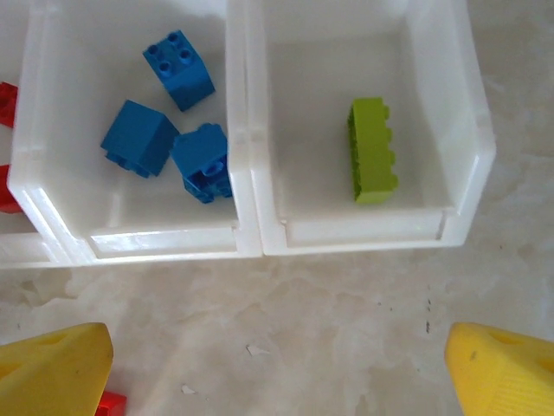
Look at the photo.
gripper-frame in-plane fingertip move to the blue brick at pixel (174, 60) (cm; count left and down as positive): +7, -6
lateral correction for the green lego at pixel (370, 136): right
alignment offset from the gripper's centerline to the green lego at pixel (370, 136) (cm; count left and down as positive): -6, -2
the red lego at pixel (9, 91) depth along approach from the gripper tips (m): 0.21
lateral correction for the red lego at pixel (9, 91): left
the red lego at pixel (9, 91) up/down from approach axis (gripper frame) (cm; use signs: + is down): -4
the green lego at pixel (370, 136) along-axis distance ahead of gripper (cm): 15
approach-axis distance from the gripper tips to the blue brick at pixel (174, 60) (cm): 19
